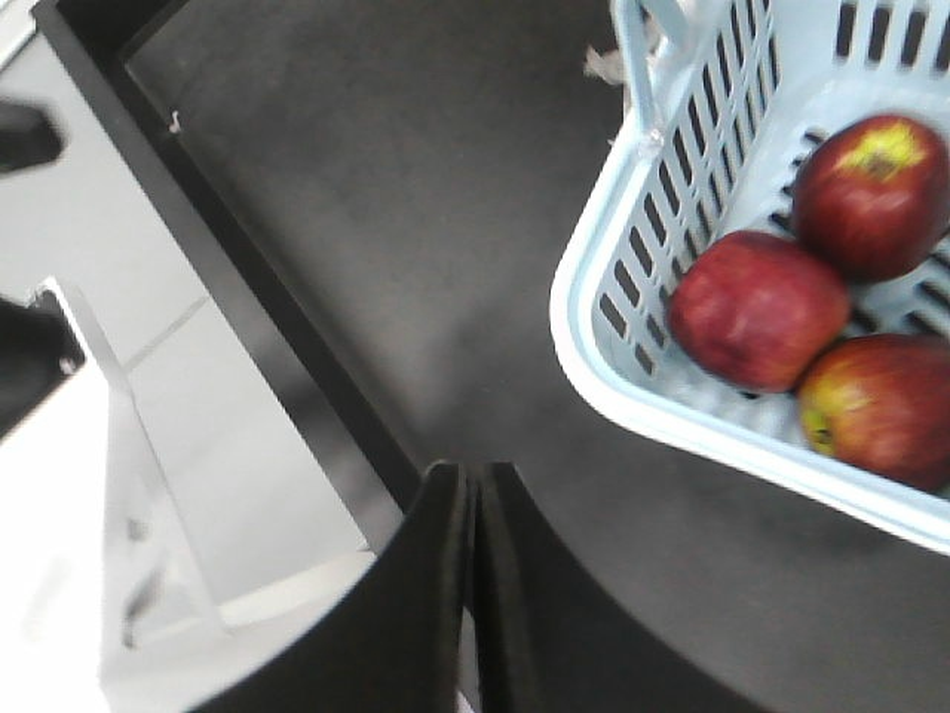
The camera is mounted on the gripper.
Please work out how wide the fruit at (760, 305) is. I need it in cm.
roughly 7 cm
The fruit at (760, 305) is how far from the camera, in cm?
roughly 33 cm
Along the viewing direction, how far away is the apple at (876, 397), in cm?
roughly 32 cm
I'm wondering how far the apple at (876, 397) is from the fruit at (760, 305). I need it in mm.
roughly 60 mm
